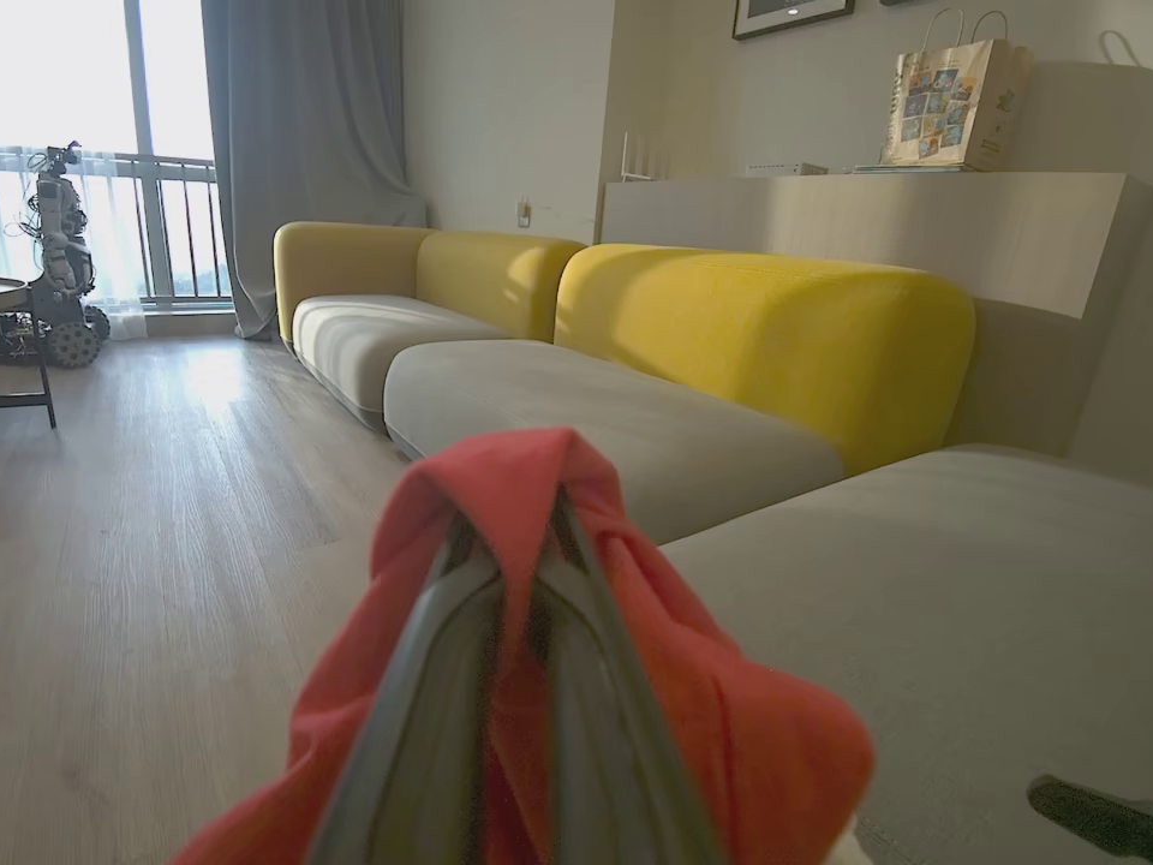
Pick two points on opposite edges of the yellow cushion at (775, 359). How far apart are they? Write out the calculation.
Physical size ≈ 110.3 cm
Edge pixels: (555, 334), (962, 381)
Apparent size = √((962 − 555)² + (381 − 334)²) = 410 px
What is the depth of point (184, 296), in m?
3.421
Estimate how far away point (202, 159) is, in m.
3.309
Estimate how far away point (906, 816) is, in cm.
37.4
